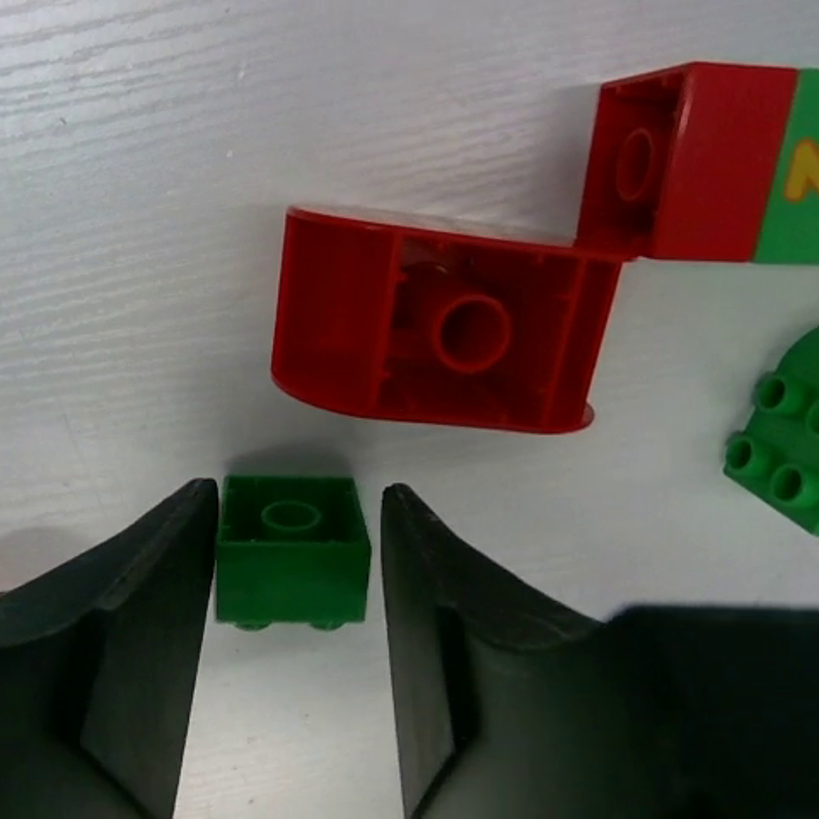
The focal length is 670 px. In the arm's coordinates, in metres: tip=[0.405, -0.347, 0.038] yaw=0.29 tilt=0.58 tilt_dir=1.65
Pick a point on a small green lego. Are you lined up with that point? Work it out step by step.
Small green lego: pixel (292, 550)
Spot straight below the gripper: (294, 496)
Offset right in the picture ≈ -0.002 m
Offset up in the picture ≈ -0.003 m
Picture right, in the arm's axes = (cos(yaw), sin(yaw)) = (cos(0.29), sin(0.29)) = (0.958, 0.286)
Picture up, in the arm's axes = (-sin(yaw), cos(yaw)) = (-0.286, 0.958)
Move = offset right · picture right + offset up · picture up = -0.002 · (0.958, 0.286) + (-0.003) · (-0.286, 0.958) = (-0.001, -0.003) m
Goal = tip + move = (0.405, -0.347) + (-0.001, -0.003) = (0.404, -0.350) m
Length of the move = √((-0.001)² + (-0.003)²) = 0.003 m
Lined up (within 0.02 m)? 0.003 < 0.02, so yes
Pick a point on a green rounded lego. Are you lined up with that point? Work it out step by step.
Green rounded lego: pixel (813, 435)
Spot straight below the gripper: (294, 496)
Offset right in the picture ≈ 0.108 m
Offset up in the picture ≈ 0.016 m
Picture right, in the arm's axes = (cos(yaw), sin(yaw)) = (cos(0.29), sin(0.29)) = (0.958, 0.286)
Picture up, in the arm's axes = (-sin(yaw), cos(yaw)) = (-0.286, 0.958)
Move = offset right · picture right + offset up · picture up = 0.108 · (0.958, 0.286) + 0.016 · (-0.286, 0.958) = (0.099, 0.046) m
Goal = tip + move = (0.405, -0.347) + (0.099, 0.046) = (0.504, -0.301) m
Length of the move = √(0.099² + 0.046²) = 0.109 m
Lined up (within 0.02 m)? 0.109 ≥ 0.02, so no
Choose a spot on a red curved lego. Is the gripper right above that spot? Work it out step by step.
Red curved lego: pixel (444, 326)
Spot straight below the gripper: (294, 496)
Offset right in the picture ≈ 0.023 m
Offset up in the picture ≈ 0.042 m
Picture right, in the arm's axes = (cos(yaw), sin(yaw)) = (cos(0.29), sin(0.29)) = (0.958, 0.286)
Picture up, in the arm's axes = (-sin(yaw), cos(yaw)) = (-0.286, 0.958)
Move = offset right · picture right + offset up · picture up = 0.023 · (0.958, 0.286) + 0.042 · (-0.286, 0.958) = (0.010, 0.047) m
Goal = tip + move = (0.405, -0.347) + (0.010, 0.047) = (0.415, -0.300) m
Length of the move = √(0.010² + 0.047²) = 0.048 m
Lined up (within 0.02 m)? 0.048 ≥ 0.02, so no
